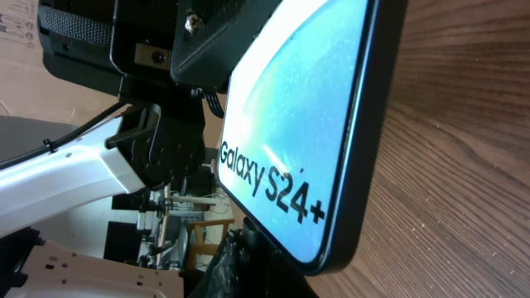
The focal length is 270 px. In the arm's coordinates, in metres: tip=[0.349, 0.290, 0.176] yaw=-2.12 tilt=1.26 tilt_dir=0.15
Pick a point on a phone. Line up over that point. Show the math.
Phone: at (311, 77)
Where the gripper would land: (523, 252)
Error right in the picture ≈ 0.053 m, ignoring height (the point only appears left of the landing spot because of the viewpoint)
Error up in the picture ≈ 0.032 m
Picture right, in the arm's axes = (cos(yaw), sin(yaw)) = (cos(-2.12), sin(-2.12)) = (-0.522, -0.853)
Picture up, in the arm's axes = (-sin(yaw), cos(yaw)) = (0.853, -0.522)
Move = error right · picture right + error up · picture up = 0.053 · (-0.522, -0.853) + 0.032 · (0.853, -0.522) = (0.000, -0.062) m
New position = tip + move = (0.349, 0.290) + (0.000, -0.062) = (0.349, 0.228) m
Distance to move = √(0.000² + (-0.062)²) = 0.062 m
Lined up already (within 0.02 m)? 0.062 ≥ 0.02, so no
